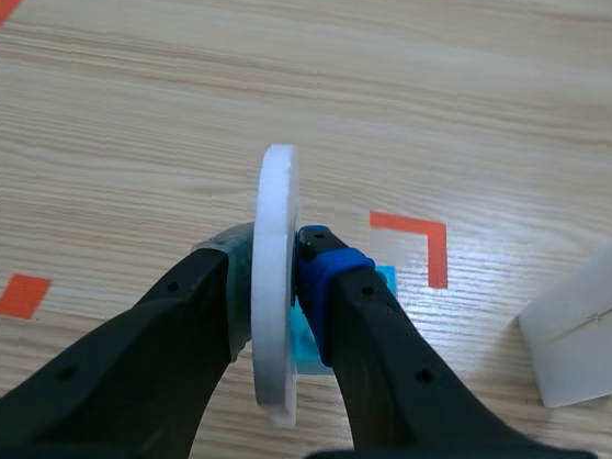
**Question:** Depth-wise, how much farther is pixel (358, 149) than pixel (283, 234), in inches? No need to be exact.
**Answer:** Around 7 in, I think.

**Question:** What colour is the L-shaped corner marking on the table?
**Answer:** Red-orange

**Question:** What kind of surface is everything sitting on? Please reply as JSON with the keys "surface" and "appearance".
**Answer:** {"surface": "tabletop", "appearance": "light wood grain"}

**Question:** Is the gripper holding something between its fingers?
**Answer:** Yes, it is holding a thin white object between its fingers.

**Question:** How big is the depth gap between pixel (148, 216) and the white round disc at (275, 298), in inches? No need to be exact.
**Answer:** About 5 in.

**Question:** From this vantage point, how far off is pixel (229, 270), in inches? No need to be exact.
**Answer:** The depth is 4 in.

